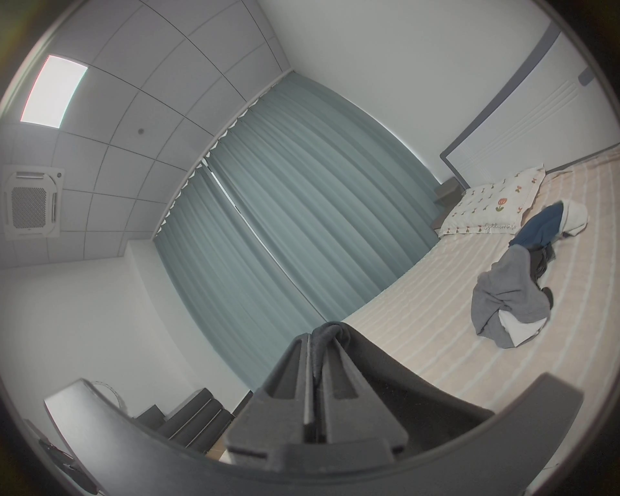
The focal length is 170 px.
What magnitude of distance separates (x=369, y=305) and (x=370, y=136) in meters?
1.53

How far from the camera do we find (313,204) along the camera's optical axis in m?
1.54

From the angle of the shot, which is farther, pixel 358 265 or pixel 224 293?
pixel 224 293

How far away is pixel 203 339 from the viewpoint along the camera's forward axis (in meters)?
1.93

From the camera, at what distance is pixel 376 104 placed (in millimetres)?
1149

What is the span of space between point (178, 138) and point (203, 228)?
3.735 ft

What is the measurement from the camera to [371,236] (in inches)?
56.64

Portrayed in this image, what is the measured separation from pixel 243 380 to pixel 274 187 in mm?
2569

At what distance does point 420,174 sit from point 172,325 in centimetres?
335.1

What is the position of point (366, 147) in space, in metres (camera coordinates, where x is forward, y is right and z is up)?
(1.408, 0.548, 0.962)

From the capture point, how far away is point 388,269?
4.644ft

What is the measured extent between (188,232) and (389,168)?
8.208 feet

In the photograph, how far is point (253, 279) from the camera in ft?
5.67

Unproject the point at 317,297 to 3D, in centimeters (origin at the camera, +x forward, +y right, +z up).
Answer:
(157.6, 7.6, -47.6)

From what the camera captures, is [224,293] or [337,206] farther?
[224,293]

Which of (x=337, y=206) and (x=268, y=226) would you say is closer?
(x=337, y=206)

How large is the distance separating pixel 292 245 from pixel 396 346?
4.090ft

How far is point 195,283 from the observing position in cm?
196.1

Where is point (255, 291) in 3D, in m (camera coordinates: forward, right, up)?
(1.731, -0.585, -0.471)

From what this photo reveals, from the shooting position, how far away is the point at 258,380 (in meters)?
1.82

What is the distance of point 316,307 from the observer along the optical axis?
1.58m
